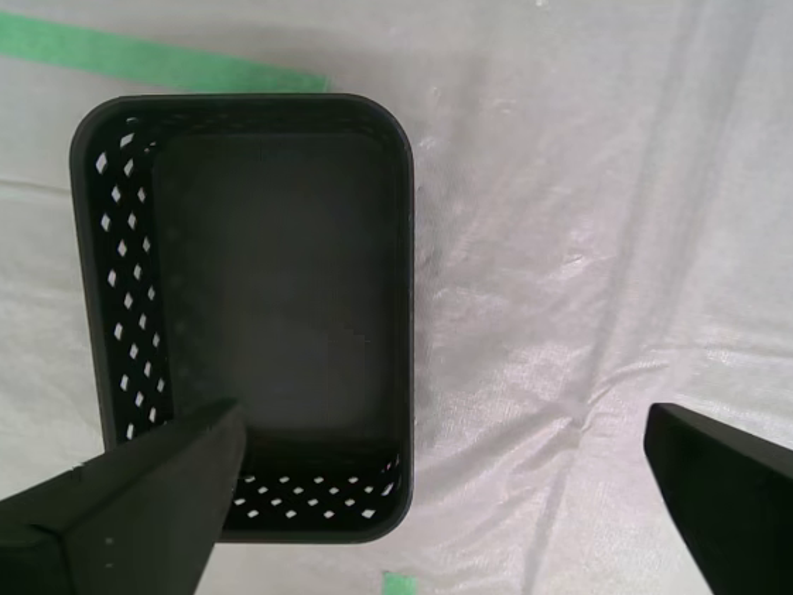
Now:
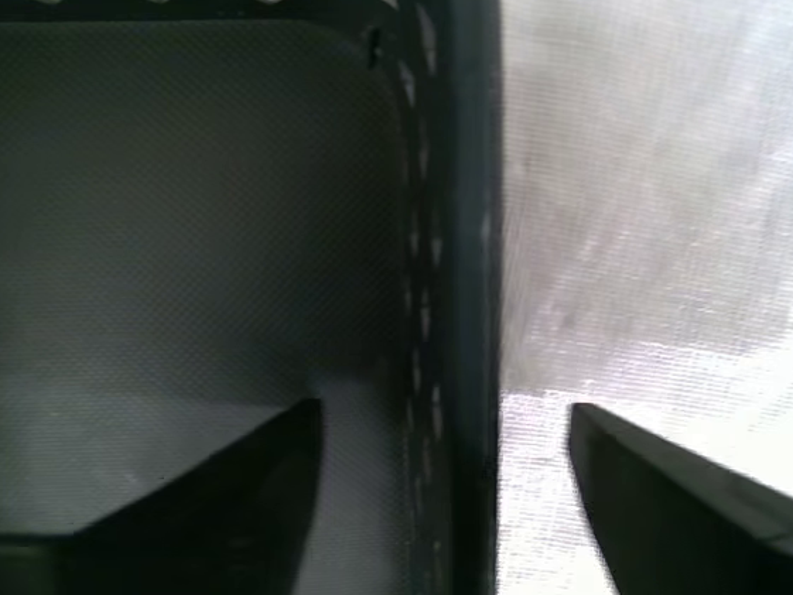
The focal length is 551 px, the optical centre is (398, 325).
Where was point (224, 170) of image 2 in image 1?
[324, 192]
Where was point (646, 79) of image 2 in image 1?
[497, 157]
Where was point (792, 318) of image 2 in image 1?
[565, 259]
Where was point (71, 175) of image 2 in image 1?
[263, 193]
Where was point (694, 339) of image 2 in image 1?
[522, 267]
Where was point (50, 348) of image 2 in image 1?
[250, 263]
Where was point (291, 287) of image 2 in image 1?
[350, 240]
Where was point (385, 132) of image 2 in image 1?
[389, 178]
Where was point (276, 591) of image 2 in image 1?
on the gripper
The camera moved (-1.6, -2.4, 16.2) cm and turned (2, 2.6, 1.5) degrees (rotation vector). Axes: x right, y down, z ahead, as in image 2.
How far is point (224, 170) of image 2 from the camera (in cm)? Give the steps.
In image 1: (324, 192)
Lens distortion: small
With the camera's turn undone = (324, 192) rotated by (-2, -2.6, -1.5) degrees = (296, 214)
Disparity in x = 296 − 224 = 72 px
Pixels from centre = 296 − 398 = -102 px
Depth = (focal length × move right − pixels from centre × move ahead) ÷ disparity = (551 × (-1.6) − (-102) × 16.2) ÷ 72 = (-881.6 − (-1652.4)) ÷ 72 = 770.8 ÷ 72 = 10.7 cm
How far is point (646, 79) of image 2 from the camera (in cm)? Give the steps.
In image 1: (497, 157)
Lens distortion: small
With the camera's turn undone = (497, 157) rotated by (-2, -2.6, -1.5) degrees = (466, 177)
Disparity in x = 466 − 646 = -180 px
Pixels from centre = 466 − 398 = 68 px
Depth = (focal length × move right − pixels from centre × move ahead) ÷ disparity = (551 × (-1.6) − 68 × 16.2) ÷ (-180) = (-881.6 − 1101.6) ÷ (-180) = -1983.2 ÷ (-180) = 11.0 cm
